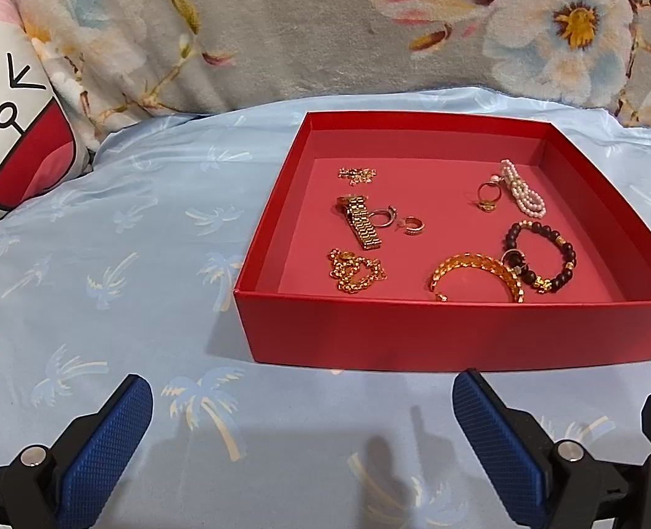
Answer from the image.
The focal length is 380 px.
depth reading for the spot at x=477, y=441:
4 in
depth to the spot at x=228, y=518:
5 in
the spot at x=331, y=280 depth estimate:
9 in
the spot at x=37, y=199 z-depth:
13 in
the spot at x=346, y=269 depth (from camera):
9 in
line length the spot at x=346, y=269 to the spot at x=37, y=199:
15 in
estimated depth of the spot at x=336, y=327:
6 in
